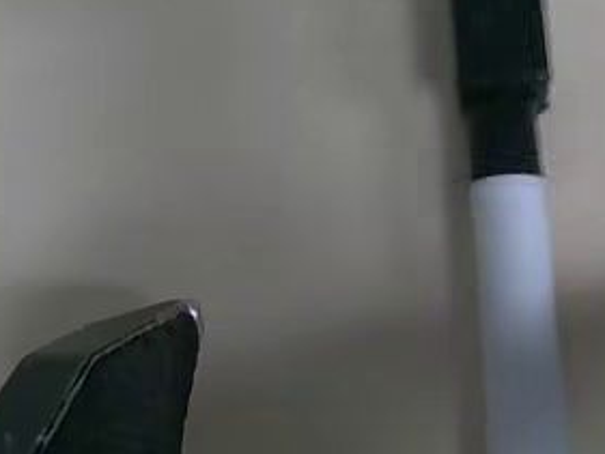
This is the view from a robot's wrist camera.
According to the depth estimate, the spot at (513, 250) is 10 centimeters from the camera.
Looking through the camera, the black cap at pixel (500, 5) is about 10 centimeters away.
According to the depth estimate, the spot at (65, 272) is 11 centimeters from the camera.
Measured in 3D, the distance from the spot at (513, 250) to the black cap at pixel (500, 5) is 3 centimeters.
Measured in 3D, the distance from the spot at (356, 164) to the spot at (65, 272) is 4 centimeters.
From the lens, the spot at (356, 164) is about 11 centimeters away.
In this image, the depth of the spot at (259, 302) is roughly 11 centimeters.
